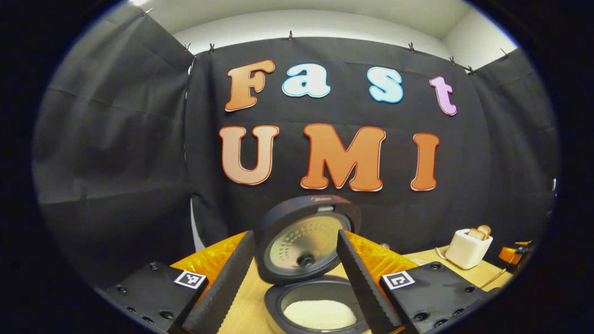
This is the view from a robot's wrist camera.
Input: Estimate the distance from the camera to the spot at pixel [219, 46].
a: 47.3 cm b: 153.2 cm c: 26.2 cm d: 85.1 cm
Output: d
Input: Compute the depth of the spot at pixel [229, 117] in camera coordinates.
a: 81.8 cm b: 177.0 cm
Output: a
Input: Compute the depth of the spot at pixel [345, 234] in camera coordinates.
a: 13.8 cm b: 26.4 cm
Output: a
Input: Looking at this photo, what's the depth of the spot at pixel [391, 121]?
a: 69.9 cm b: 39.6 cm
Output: a
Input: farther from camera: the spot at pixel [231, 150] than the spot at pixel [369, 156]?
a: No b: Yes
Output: b
